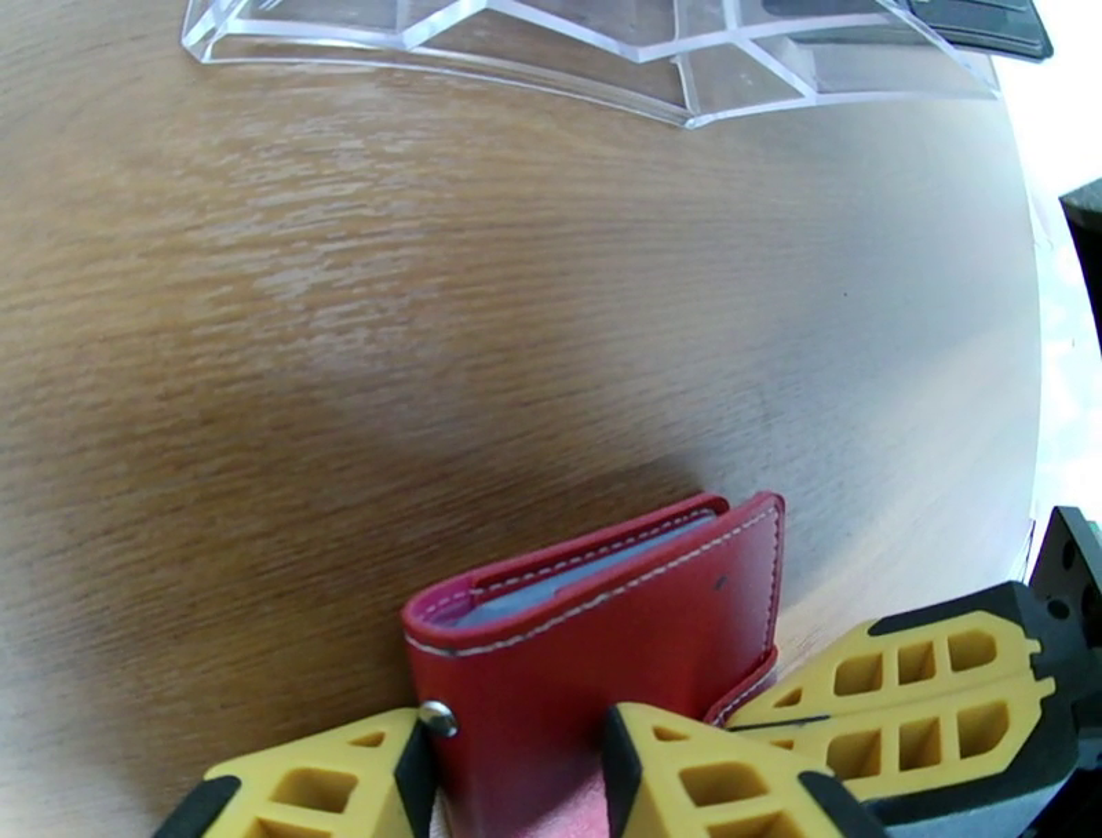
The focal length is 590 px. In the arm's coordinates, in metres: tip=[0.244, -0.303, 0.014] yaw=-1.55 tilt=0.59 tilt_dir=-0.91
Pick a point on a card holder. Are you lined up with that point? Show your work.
Card holder: pixel (621, 620)
Spot straight below the gripper: (542, 718)
Error right in the picture ≈ 0.008 m
Error up in the picture ≈ 0.021 m
Picture right, in the arm's axes = (cos(yaw), sin(yaw)) = (cos(-1.55), sin(-1.55)) = (0.021, -1.000)
Picture up, in the arm's axes = (-sin(yaw), cos(yaw)) = (1.000, 0.021)
Move = error right · picture right + error up · picture up = 0.008 · (0.021, -1.000) + 0.021 · (1.000, 0.021) = (0.021, -0.008) m
New position = tip + move = (0.244, -0.303) + (0.021, -0.008) = (0.265, -0.311) m
Length of the move = √(0.021² + (-0.008)²) = 0.022 m
Lined up (within 0.02 m)? 0.022 ≥ 0.02, so no
